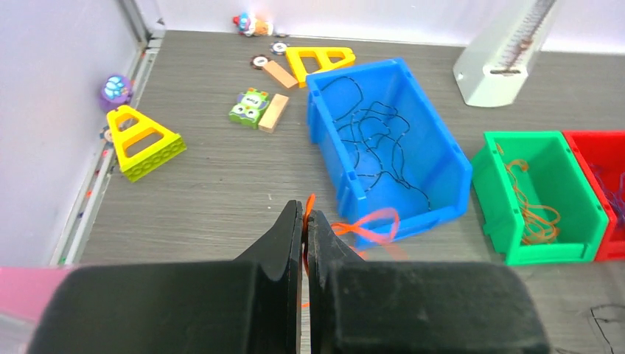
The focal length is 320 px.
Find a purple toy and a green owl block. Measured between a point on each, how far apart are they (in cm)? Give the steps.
Purple toy: at (116, 92), depth ≈ 54.8 cm
Green owl block: at (248, 110), depth ≈ 53.1 cm
Offset across the image ≈ 23.7 cm
Depth offset = 54.8 - 53.1 = 1.7 cm
Straight-line distance = √(offset across the image² + depth offset²) = √(23.7² + 1.7²) = 23.8 cm
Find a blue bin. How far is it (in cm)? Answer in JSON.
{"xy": [398, 165], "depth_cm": 50.8}
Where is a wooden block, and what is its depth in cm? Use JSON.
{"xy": [270, 119], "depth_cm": 52.7}
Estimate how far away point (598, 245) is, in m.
0.408
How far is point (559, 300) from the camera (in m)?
0.421
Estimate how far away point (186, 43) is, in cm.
62.9
